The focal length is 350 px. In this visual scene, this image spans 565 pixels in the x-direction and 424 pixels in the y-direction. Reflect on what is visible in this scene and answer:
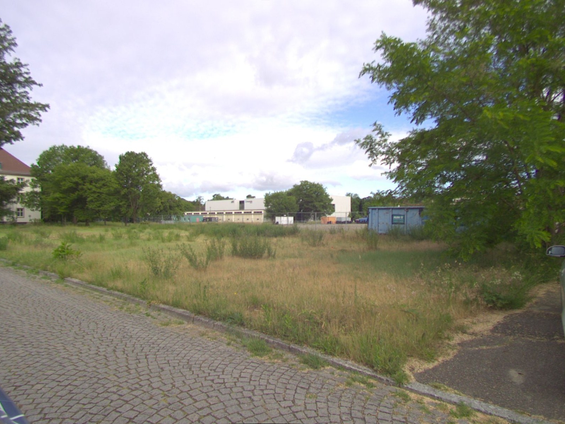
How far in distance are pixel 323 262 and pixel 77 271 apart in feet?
23.0

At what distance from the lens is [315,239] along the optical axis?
16.5m

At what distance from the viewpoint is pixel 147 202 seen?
166 feet

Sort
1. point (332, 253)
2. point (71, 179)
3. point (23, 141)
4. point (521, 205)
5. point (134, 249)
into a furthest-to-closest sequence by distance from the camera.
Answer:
point (71, 179)
point (23, 141)
point (134, 249)
point (332, 253)
point (521, 205)

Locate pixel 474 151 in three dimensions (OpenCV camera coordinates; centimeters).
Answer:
(465, -143, 874)

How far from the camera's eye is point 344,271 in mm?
8989

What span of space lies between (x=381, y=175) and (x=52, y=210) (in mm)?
70488

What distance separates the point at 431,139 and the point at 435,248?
3377 mm

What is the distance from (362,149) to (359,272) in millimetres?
3385

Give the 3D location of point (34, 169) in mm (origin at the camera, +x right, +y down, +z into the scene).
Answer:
(-54293, -9049, 74874)

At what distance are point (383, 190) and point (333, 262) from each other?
3083 mm

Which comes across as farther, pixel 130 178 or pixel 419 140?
pixel 130 178

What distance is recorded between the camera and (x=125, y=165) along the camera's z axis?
5060 cm

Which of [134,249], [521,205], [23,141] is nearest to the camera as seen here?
[521,205]

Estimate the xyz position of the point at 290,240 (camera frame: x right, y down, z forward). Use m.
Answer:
(0.46, 1.56, 20.29)

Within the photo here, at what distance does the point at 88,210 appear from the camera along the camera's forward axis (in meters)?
61.1

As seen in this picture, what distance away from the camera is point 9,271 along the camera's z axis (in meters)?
10.7

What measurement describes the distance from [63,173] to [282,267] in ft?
205

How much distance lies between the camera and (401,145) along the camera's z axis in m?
9.70

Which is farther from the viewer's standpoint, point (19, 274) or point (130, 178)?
point (130, 178)

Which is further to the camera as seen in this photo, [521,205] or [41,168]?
[41,168]

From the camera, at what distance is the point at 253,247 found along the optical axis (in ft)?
39.4

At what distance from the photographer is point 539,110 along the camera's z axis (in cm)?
622
